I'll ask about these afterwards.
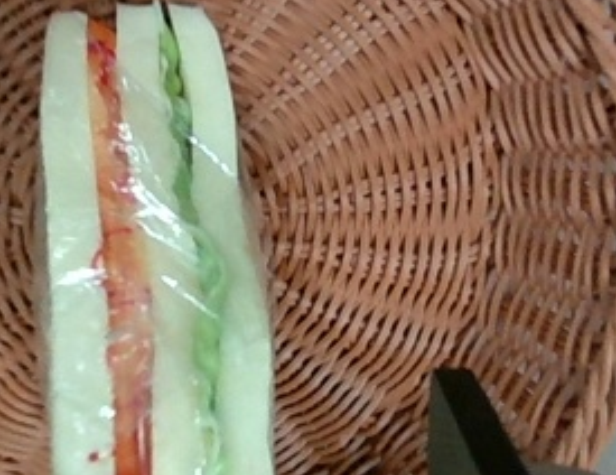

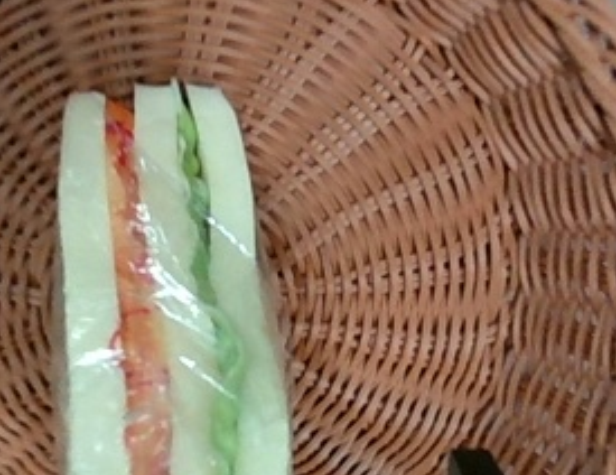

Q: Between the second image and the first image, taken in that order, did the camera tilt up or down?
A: down
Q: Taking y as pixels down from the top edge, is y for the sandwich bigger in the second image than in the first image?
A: yes
